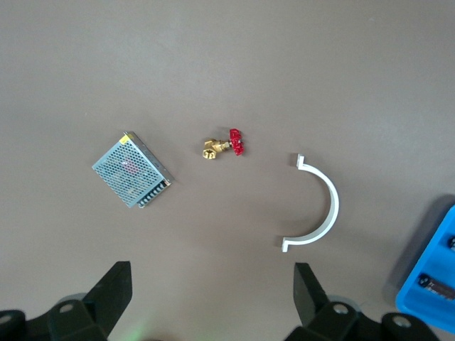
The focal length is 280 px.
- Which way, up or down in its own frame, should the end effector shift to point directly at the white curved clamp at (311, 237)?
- down
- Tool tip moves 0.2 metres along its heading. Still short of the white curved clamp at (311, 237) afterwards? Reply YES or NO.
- YES
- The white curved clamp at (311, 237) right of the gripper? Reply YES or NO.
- YES
